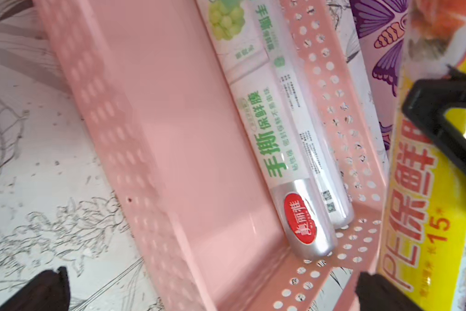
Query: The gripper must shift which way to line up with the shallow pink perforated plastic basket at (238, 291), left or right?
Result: right
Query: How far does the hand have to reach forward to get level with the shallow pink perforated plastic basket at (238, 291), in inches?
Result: 4.7 inches
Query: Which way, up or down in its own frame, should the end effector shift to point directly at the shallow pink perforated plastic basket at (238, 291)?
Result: down
